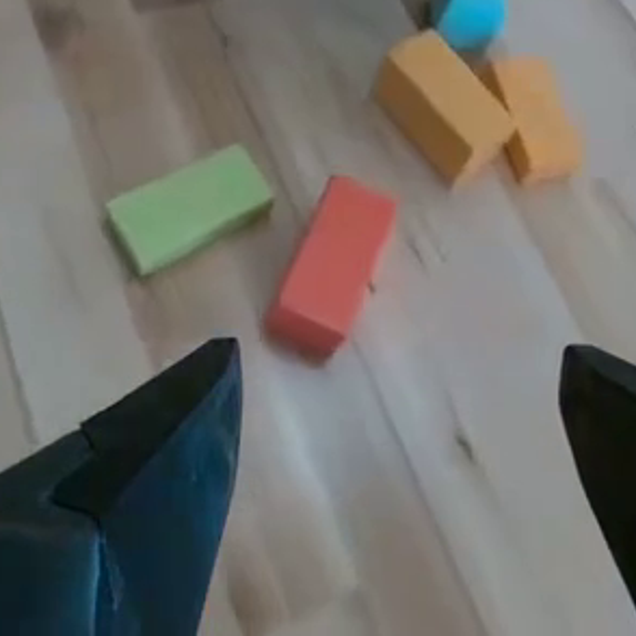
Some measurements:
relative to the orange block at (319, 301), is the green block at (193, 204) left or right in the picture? Left
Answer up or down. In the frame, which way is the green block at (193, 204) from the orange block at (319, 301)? Up
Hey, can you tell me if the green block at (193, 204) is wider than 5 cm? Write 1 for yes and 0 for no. 0
